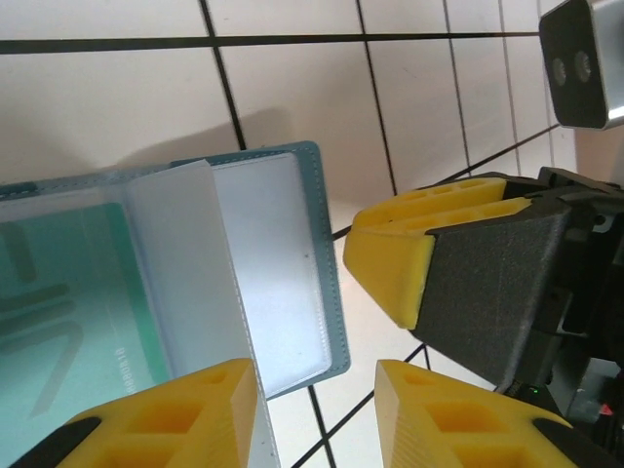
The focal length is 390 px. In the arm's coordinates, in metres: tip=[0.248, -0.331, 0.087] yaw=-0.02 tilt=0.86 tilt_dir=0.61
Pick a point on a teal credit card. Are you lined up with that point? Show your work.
Teal credit card: at (81, 348)
Going straight down, the gripper lands at: (200, 332)
Offset right in the picture ≈ -0.036 m
Offset up in the picture ≈ -0.001 m
Picture right, in the arm's axes = (cos(yaw), sin(yaw)) = (cos(-0.02), sin(-0.02)) = (1.000, -0.020)
Picture up, in the arm's axes = (-sin(yaw), cos(yaw)) = (0.020, 1.000)
Move = offset right * picture right + offset up * picture up = -0.036 * (1.000, -0.020) + (-0.001) * (0.020, 1.000) = (-0.036, 0.000) m
Goal = tip + move = (0.248, -0.331) + (-0.036, 0.000) = (0.212, -0.331) m
Distance to move = sqrt((-0.036)^2 + 0.000^2) = 0.036 m
Lined up (within 0.02 m)? 0.036 >= 0.02, so no
